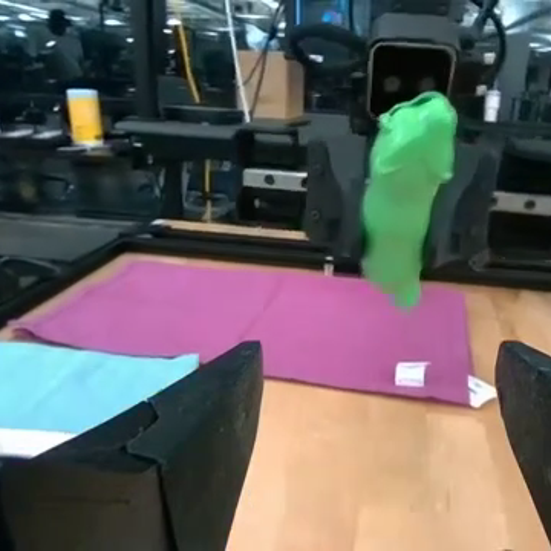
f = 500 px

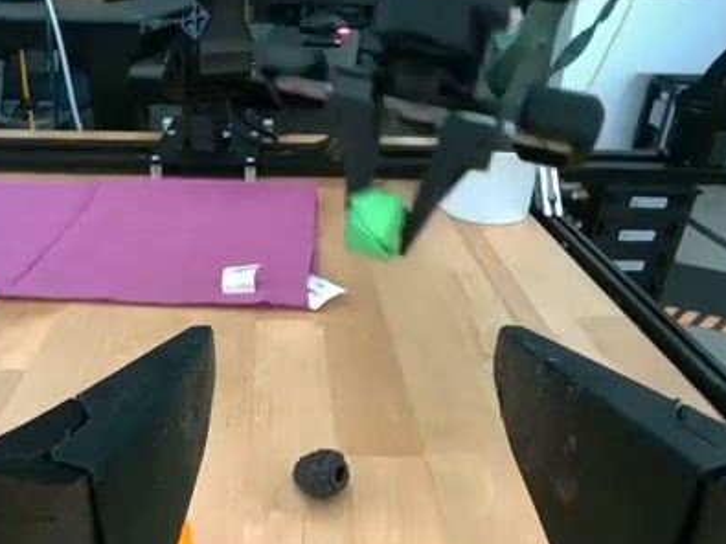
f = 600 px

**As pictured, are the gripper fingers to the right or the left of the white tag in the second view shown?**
Right

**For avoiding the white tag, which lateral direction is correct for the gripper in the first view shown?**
Left

